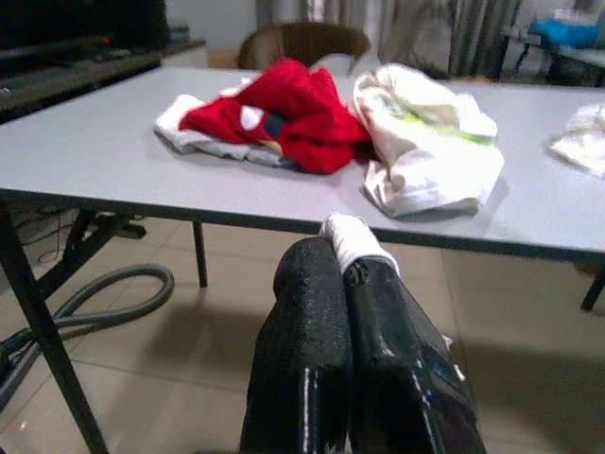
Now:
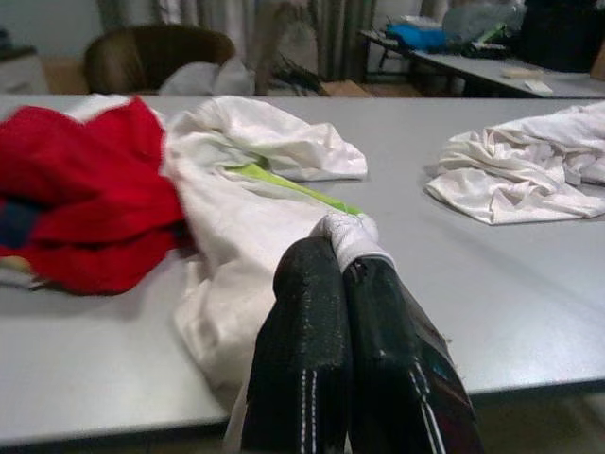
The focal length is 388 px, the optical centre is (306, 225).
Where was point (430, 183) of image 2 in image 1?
[553, 146]
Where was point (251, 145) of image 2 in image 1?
[409, 102]
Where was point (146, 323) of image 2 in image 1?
[346, 189]
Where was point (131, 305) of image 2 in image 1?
[335, 180]
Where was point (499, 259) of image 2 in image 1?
out of view
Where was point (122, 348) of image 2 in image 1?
[334, 197]
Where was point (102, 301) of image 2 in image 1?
[317, 177]
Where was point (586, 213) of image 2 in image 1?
out of view
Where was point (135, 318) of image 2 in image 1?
[339, 186]
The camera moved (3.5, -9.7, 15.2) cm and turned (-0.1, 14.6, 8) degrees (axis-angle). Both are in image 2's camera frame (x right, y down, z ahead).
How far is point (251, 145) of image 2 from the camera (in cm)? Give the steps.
Same point in image 1: (409, 102)
Lens distortion: small
Corrected for the turn = (409, 102) rotated by (0.1, -14.6, -8) degrees = (291, 99)
Shift in y = 99 - 145 = -46 px
Pixels from centre = 99 - 225 = -126 px
Depth = (focal length * move down - pixels from centre * move ahead) / shift = (388 * (-9.7) - (-126) * 15.2) / (-46) = (-3763.6 - (-1915.2)) / (-46) = -1848.4 / (-46) = 40.2 cm
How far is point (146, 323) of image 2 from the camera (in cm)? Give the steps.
Same point in image 1: (346, 189)
Lens distortion: small
Corrected for the turn = (346, 189) rotated by (0.1, -14.6, -8) degrees = (241, 190)
Shift in y = 190 - 323 = -133 px
Pixels from centre = 190 - 225 = -35 px
Depth = (focal length * move down - pixels from centre * move ahead) / shift = (388 * (-9.7) - (-35) * 15.2) / (-133) = (-3763.6 - (-532)) / (-133) = -3231.6 / (-133) = 24.3 cm
